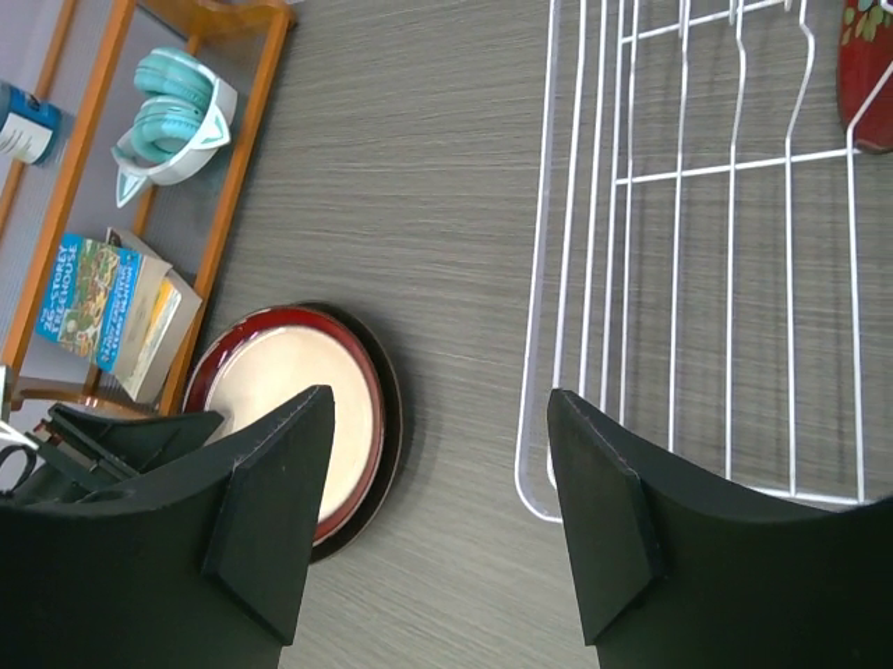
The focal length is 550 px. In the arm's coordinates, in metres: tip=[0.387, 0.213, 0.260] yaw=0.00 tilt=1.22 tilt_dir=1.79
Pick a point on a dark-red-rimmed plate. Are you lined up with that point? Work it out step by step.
Dark-red-rimmed plate: pixel (281, 351)
Spot straight below the gripper: (636, 454)
Error right in the image ~ -0.291 m
Error up in the image ~ 0.096 m
Image right, in the arm's axes = (cos(yaw), sin(yaw)) = (cos(0.00), sin(0.00)) = (1.000, 0.000)
Image up, in the arm's axes = (-sin(yaw), cos(yaw)) = (0.000, 1.000)
Move = error right * image right + error up * image up = -0.291 * (1.000, 0.000) + 0.096 * (0.000, 1.000) = (-0.291, 0.096) m
New position = tip + move = (0.387, 0.213) + (-0.291, 0.096) = (0.096, 0.309) m
Length of the move = sqrt((-0.291)**2 + 0.096**2) = 0.306 m
Lined up (within 0.02 m)? 0.306 >= 0.02, so no
